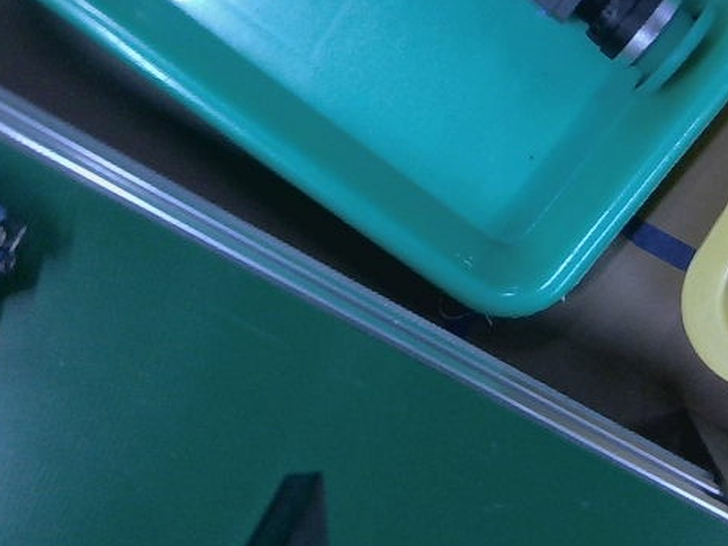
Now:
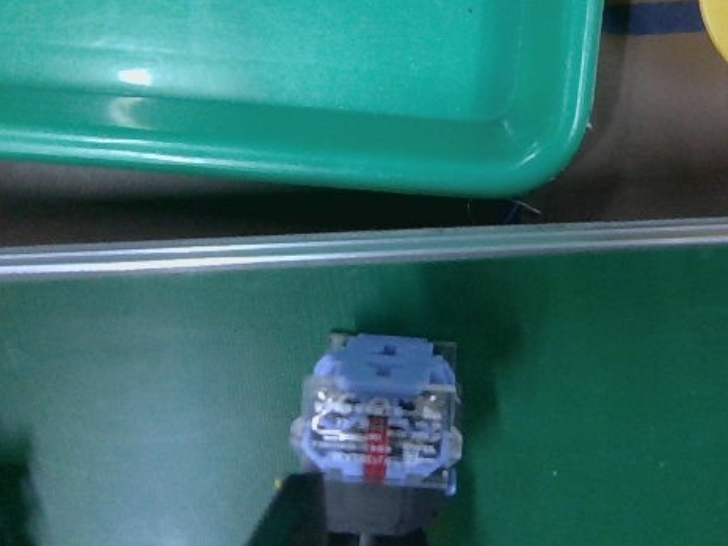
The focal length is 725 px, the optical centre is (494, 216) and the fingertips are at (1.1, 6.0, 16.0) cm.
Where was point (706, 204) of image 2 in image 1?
[611, 388]
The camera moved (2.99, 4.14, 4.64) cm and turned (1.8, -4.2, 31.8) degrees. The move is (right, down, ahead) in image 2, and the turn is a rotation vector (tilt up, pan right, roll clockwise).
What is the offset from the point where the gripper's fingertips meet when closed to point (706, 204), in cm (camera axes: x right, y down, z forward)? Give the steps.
Same point in image 1: (611, 388)
Lens distortion: small
Without the rotation = (611, 388) rotated by (-1.8, 4.2, -31.8) degrees = (746, 310)
Parallax in y = 310 - 204 = 106 px
Pixels from centre = 310 - 216 = 94 px
Depth = (focal length · move down - pixels from centre · move ahead) / parallax = (725 · 4.14 - 94 · 4.64) / 106 = (3001.5 - 436.16) / 106 = 2565.34 / 106 = 24.2 cm
Right of the camera = (x - centre x) · depth / focal length = (706 - 494) · 24.2 / 725 = 7.1 cm
Down from the camera = (y - centre y) · depth / focal length = (204 - 216) · 24.2 / 725 = -0.4 cm
Offset = (right, down, depth) - fingertips = (7.1, -0.4, 24.2) - (1.1, 6.0, 16.0) = (6.0, -6.4, 8.2) cm
Is that point where the fingertips would close? no
